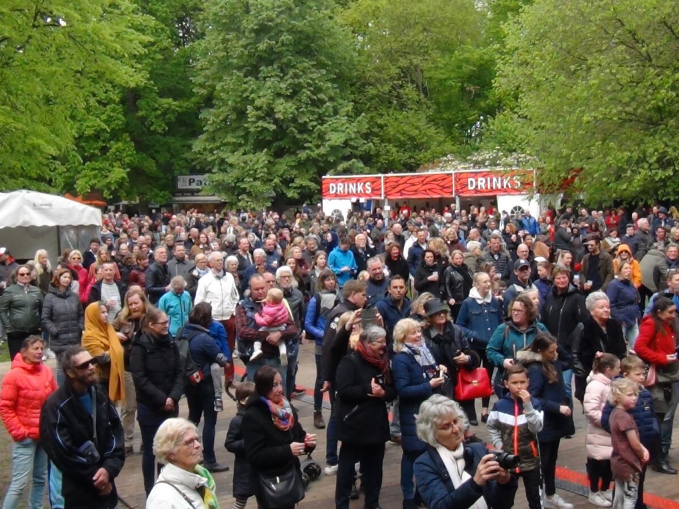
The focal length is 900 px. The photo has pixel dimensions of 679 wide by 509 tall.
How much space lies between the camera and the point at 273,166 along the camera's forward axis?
1640 inches

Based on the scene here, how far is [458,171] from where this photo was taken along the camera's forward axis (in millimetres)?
34622

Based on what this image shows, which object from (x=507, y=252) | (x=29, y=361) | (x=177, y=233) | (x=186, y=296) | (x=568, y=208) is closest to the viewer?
(x=29, y=361)

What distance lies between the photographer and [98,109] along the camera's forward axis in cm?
3704

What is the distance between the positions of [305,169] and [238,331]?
32.8 m

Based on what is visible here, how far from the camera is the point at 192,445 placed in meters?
4.69

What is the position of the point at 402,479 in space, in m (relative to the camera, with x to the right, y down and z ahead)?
(0.49, 1.76, 7.03)

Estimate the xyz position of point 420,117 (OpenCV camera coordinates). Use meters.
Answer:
(4.07, -6.93, 45.43)

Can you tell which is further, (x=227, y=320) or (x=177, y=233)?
(x=177, y=233)

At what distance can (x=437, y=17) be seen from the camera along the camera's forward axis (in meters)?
48.3

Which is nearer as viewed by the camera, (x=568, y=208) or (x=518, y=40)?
(x=568, y=208)

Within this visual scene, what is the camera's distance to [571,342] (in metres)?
8.79

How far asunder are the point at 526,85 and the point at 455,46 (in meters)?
18.8

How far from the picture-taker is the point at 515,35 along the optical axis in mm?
32715

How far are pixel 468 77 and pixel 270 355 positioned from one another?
42269 mm

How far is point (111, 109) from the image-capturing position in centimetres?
4348

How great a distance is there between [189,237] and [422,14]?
31.9m

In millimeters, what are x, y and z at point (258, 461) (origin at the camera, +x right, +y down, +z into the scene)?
(-527, 1341, 5832)

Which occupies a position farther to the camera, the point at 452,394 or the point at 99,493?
the point at 452,394

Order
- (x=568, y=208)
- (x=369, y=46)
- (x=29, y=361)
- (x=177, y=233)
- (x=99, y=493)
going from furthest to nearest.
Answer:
(x=369, y=46), (x=568, y=208), (x=177, y=233), (x=29, y=361), (x=99, y=493)

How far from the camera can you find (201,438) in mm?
9032

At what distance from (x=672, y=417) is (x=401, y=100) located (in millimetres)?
39723

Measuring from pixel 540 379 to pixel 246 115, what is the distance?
36.3 m
